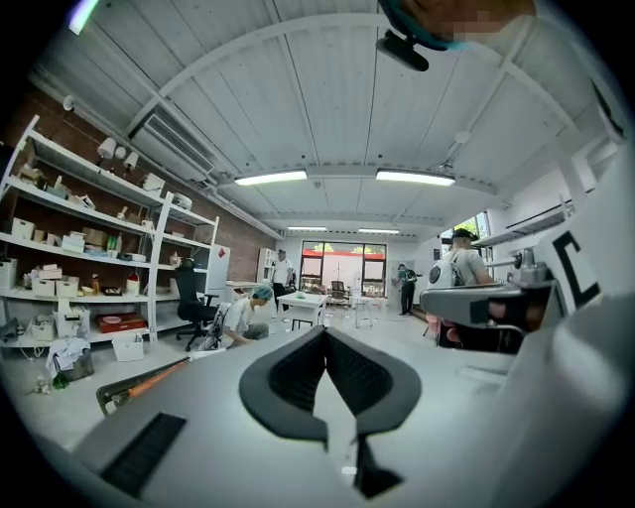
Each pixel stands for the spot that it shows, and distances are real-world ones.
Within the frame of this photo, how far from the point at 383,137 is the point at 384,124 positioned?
20.4cm

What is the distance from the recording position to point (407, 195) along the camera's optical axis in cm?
286.7

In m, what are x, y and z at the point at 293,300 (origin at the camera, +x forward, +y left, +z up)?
(1.943, 0.370, -0.635)

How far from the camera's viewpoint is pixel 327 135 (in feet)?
5.532

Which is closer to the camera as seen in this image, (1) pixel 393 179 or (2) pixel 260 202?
(1) pixel 393 179

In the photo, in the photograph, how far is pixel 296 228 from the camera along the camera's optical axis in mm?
4750

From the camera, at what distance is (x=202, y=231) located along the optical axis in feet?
8.856

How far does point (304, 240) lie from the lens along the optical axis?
18.896ft

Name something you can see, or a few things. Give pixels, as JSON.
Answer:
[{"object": "box", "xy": [150, 380]}]

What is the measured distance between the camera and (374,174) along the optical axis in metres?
2.110

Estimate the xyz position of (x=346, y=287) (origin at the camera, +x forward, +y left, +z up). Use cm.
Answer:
(534.8, -95.1, -125.3)

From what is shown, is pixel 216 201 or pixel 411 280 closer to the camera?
pixel 216 201

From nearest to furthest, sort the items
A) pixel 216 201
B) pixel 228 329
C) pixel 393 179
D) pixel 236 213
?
pixel 228 329
pixel 393 179
pixel 216 201
pixel 236 213

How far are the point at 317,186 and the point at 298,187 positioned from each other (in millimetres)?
426

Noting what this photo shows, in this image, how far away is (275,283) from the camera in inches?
137.74

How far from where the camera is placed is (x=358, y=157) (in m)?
2.027

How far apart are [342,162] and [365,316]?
3943 mm

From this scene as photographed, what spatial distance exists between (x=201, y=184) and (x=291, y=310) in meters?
2.910
